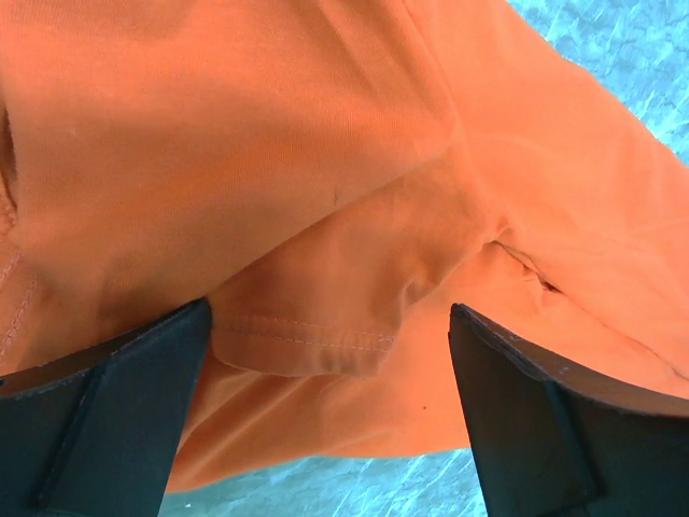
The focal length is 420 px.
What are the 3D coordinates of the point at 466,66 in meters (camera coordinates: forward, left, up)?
(0.159, -0.047, 0.074)

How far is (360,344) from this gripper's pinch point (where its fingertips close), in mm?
24

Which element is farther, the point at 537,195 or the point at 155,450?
the point at 537,195

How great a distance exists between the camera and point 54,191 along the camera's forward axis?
10.9 centimetres

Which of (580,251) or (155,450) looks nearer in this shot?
(155,450)

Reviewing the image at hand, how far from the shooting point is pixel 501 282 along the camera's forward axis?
8.21 inches

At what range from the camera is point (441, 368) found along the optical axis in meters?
0.221

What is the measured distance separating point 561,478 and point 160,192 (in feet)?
0.378

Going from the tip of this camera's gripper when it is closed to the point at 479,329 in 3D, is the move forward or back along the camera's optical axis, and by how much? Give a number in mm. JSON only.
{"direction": "back", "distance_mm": 33}

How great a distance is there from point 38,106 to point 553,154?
194 millimetres

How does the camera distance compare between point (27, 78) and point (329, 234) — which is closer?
point (27, 78)

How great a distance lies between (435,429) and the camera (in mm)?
234

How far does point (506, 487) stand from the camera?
0.095 m

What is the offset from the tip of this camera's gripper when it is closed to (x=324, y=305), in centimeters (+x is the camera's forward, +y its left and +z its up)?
(0.7, 0.1, 0.1)

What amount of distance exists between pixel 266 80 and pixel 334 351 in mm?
96

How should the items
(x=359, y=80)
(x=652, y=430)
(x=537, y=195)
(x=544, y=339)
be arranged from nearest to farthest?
(x=652, y=430), (x=359, y=80), (x=537, y=195), (x=544, y=339)

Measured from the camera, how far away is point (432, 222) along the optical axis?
0.167 m

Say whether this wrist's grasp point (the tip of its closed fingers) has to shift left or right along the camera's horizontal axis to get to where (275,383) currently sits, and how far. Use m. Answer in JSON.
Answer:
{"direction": "left", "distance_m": 0.021}

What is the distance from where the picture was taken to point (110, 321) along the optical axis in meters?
0.124

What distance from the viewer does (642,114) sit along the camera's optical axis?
22.6 cm

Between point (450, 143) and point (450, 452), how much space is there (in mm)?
196

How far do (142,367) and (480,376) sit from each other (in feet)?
0.286

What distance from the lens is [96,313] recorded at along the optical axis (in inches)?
4.74

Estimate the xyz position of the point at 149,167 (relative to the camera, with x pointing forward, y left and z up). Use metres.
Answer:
(0.116, 0.054, 0.026)

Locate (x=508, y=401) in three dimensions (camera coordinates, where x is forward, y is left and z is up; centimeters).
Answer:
(9.4, -3.7, -3.2)

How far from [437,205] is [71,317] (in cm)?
12.9

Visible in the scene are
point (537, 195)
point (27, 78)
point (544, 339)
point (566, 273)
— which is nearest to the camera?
point (27, 78)
